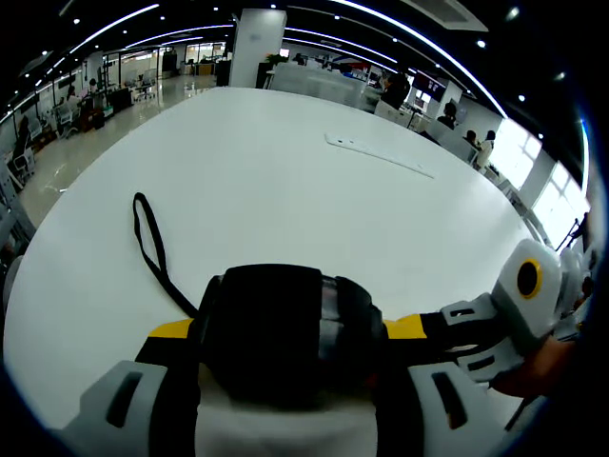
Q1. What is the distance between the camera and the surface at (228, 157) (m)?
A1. I'd say 0.263m.

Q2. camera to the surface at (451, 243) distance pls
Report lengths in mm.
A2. Around 245mm.

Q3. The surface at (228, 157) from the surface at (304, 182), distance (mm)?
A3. That's roughly 117mm.

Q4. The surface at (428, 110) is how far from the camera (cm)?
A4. Around 250.4cm.

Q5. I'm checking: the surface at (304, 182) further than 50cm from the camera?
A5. No

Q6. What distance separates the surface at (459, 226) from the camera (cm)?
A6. Its depth is about 29.0cm.

